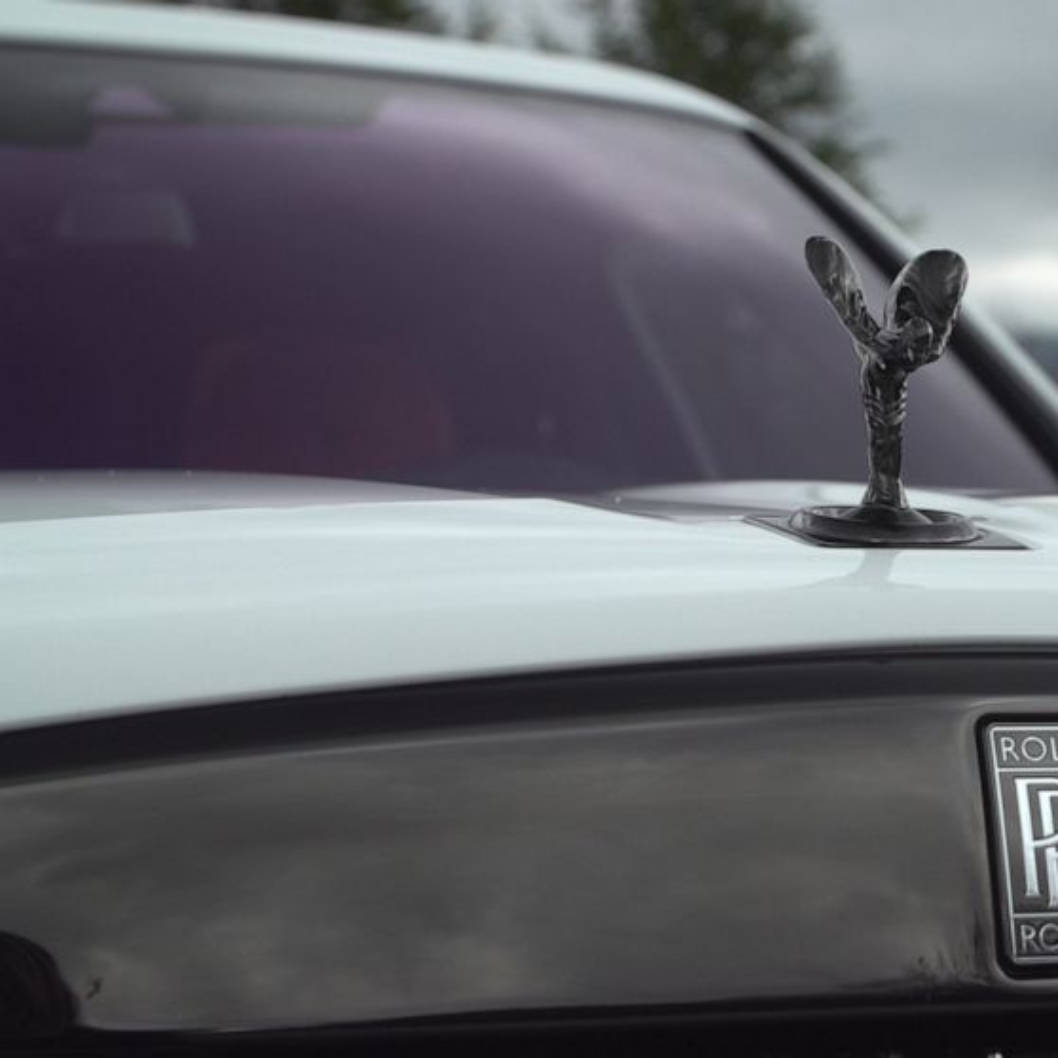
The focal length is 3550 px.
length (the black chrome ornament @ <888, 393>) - 3.5 in
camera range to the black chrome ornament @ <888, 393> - 45.2 in
